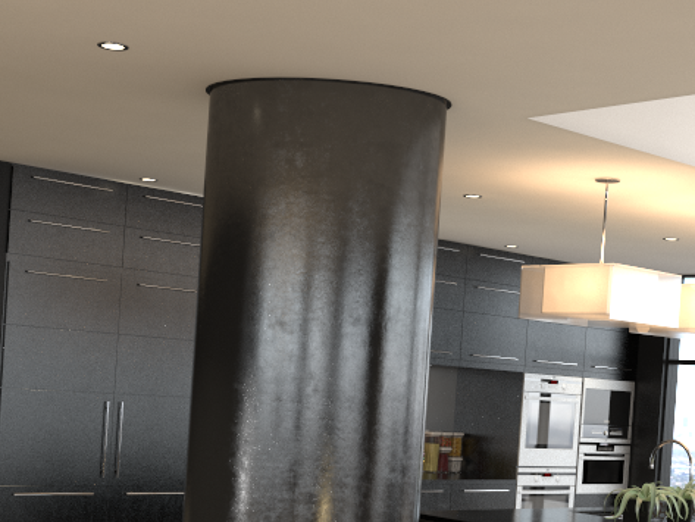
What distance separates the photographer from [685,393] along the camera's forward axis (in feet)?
34.4

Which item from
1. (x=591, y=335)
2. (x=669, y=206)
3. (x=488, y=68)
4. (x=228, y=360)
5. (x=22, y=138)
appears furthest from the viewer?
(x=591, y=335)

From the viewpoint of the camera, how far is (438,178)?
4850 mm

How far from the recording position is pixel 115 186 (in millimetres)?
7443

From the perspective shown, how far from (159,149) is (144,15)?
235 cm

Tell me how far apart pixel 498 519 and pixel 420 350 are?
1700 millimetres

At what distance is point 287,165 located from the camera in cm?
467

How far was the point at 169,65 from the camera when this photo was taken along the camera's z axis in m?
4.63

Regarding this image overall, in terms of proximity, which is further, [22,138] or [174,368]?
[174,368]

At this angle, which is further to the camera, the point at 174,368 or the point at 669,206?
the point at 174,368

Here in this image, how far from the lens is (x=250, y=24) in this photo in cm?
404

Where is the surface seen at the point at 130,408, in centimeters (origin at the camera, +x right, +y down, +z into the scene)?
(-126, 85, 745)

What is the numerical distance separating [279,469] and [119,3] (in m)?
1.68

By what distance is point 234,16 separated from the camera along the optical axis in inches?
156

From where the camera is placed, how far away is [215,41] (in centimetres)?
427

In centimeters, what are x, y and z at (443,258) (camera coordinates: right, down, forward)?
(67, -1, 922)

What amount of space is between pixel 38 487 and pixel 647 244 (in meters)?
4.31

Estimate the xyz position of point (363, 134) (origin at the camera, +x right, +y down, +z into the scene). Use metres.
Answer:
(0.06, -0.44, 4.67)

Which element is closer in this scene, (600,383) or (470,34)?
(470,34)

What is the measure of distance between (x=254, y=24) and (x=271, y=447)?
4.84 feet

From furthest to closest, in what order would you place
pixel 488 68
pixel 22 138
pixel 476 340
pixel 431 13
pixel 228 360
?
pixel 476 340 > pixel 22 138 > pixel 228 360 > pixel 488 68 > pixel 431 13

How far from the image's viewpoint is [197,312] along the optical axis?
191 inches

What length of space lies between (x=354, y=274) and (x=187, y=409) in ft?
11.0
